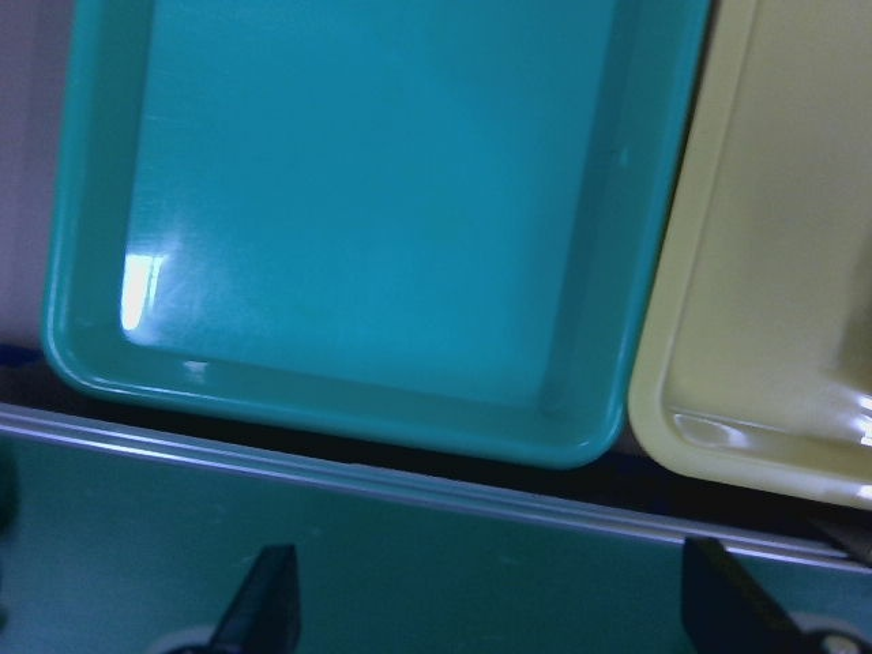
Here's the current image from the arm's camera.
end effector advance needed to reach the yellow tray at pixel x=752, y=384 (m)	0.150
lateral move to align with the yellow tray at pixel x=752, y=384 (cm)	14.0 right
